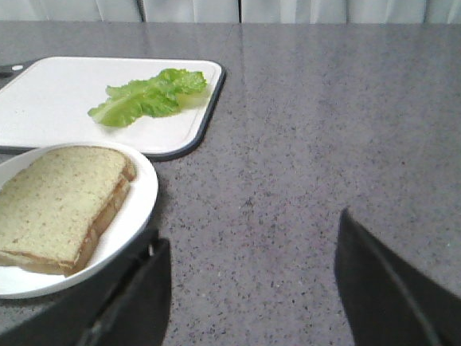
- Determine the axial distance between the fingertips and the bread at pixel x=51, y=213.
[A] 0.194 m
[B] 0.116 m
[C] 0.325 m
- A
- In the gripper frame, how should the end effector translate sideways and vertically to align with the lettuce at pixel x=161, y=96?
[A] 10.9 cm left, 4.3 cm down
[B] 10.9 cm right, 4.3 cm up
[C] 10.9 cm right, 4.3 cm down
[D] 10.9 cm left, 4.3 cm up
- A
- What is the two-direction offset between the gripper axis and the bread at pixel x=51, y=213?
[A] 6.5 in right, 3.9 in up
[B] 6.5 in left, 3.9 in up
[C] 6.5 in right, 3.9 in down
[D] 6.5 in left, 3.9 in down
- D
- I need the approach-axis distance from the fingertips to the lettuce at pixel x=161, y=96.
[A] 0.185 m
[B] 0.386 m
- B
